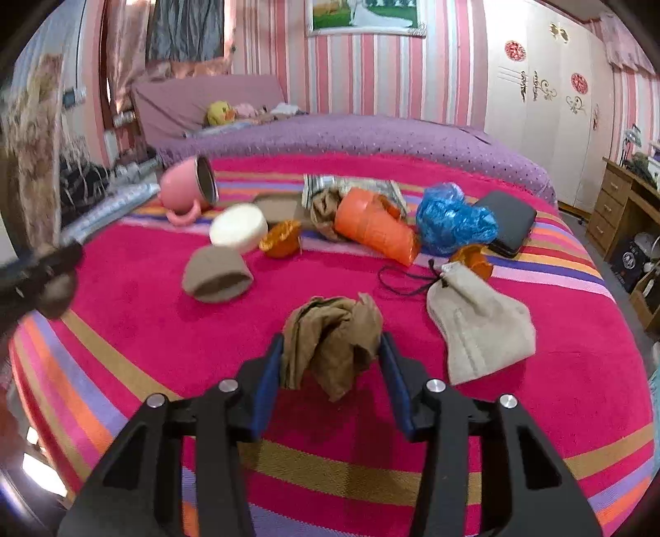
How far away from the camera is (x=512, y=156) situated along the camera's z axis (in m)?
0.849

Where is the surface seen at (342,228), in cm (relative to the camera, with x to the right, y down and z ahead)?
(0.9, -3.5, 20.7)

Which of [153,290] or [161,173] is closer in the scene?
[153,290]

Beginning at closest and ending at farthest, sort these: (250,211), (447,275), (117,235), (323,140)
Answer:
(447,275)
(250,211)
(117,235)
(323,140)

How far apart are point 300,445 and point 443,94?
2.998 metres

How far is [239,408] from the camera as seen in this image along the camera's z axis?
67mm

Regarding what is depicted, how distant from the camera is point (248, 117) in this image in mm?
1819

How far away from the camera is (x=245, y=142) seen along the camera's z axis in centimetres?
103.3

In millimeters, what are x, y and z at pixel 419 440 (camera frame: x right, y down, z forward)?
(27, 52, 62)

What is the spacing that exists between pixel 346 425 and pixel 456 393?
0.209 feet

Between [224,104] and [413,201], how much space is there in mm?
1960

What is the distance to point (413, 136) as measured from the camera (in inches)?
38.59

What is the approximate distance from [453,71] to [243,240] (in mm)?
2945

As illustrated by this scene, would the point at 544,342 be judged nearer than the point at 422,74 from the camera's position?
Yes

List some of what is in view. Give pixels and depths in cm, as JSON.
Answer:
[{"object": "beige pouch", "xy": [481, 318], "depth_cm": 13.5}, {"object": "orange cup", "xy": [375, 227], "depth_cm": 20.2}, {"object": "crumpled brown paper wad", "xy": [334, 339], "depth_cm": 10.5}, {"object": "black case", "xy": [510, 219], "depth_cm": 24.5}, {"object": "blue plastic bag", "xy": [452, 219], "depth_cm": 19.7}, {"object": "pink mug", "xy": [188, 190], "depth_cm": 27.6}]

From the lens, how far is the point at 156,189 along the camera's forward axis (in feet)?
2.066

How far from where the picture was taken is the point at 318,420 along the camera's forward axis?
112 mm

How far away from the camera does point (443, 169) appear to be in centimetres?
37.3
